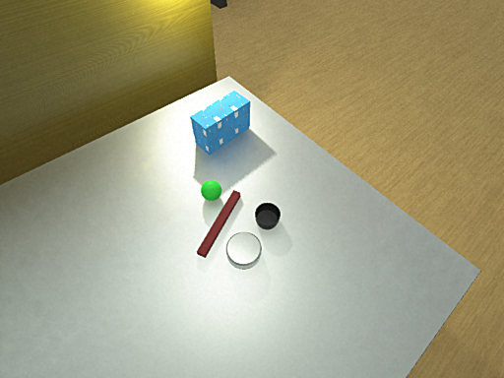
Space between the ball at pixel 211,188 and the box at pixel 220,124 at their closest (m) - 0.120 m
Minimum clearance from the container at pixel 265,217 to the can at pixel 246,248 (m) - 0.035 m
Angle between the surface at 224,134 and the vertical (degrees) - 0 degrees
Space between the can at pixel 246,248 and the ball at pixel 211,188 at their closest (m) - 0.117 m
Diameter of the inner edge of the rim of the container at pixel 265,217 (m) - 0.063 m
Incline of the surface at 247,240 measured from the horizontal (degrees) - 0 degrees
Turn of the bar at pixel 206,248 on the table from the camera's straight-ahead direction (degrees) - 22 degrees
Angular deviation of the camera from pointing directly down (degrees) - 34 degrees
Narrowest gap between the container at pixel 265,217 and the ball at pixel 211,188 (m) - 0.106 m
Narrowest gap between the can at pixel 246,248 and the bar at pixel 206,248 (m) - 0.036 m
